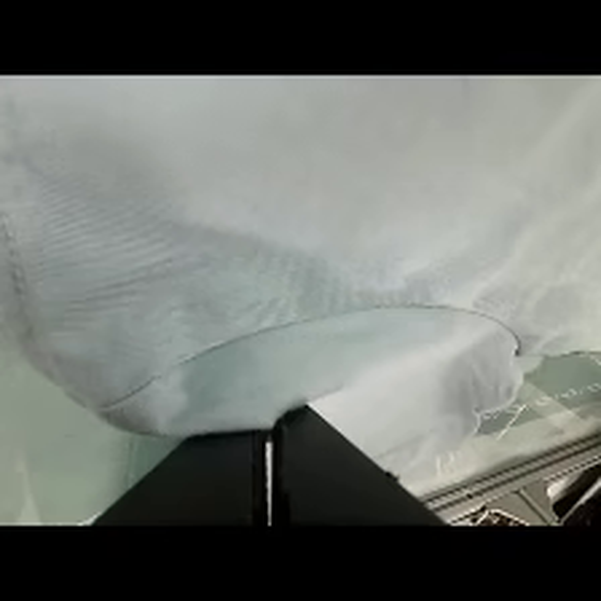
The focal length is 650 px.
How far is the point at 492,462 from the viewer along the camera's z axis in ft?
1.34

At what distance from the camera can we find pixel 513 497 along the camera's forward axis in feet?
1.43

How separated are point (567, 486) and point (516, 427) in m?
0.21

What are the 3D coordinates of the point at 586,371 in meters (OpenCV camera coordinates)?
(0.188, 0.037, 0.396)

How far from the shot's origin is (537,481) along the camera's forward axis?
45.3cm

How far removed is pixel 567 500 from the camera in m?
0.58

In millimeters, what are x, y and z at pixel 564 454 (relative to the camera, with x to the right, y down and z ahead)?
(216, 110, 490)

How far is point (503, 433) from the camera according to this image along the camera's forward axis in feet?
1.25

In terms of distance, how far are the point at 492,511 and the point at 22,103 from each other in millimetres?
400

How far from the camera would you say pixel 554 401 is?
15.65 inches

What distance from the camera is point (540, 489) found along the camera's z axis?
450 mm

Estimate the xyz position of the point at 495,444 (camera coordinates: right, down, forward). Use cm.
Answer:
(12.9, 8.0, 38.6)

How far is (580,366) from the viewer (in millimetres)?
383

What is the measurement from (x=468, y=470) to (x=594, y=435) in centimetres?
17.8

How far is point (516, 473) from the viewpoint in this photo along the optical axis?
0.44m
